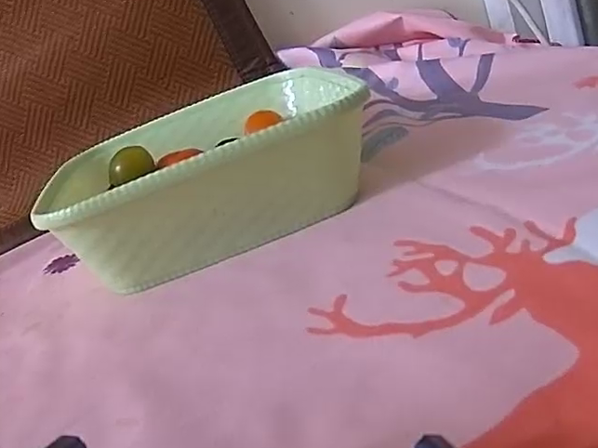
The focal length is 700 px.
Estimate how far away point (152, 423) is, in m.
0.230
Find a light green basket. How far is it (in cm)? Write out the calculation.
Location: (213, 206)
Endpoints: (61, 239), (361, 121)
Size in pixels = √((361 − 61)² + (239 − 121)²) = 322 px
Actual size ≈ 14.6 cm
Depth = focal length × actual size ÷ size in pixels = 700 × 14.6 ÷ 322 = 31.7 cm
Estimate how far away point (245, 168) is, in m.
0.298
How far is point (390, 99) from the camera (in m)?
0.476
